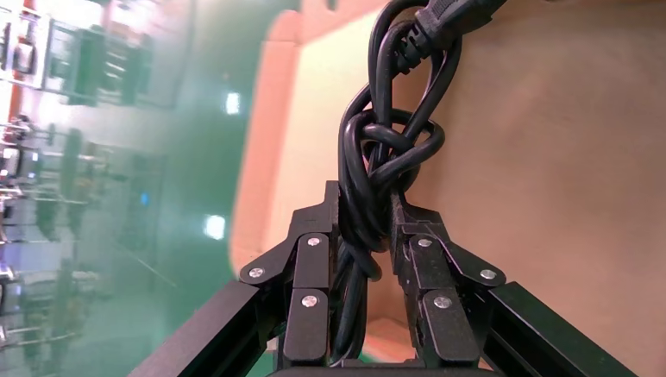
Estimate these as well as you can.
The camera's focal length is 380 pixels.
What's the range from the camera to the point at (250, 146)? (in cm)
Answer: 42.9 centimeters
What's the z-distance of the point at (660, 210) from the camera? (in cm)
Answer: 19.1 centimeters
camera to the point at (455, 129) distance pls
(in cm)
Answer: 27.3 centimeters
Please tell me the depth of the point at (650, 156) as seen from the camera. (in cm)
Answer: 19.5 centimeters
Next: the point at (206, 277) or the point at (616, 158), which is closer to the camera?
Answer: the point at (616, 158)
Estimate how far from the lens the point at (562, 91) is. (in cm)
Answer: 22.6 centimeters
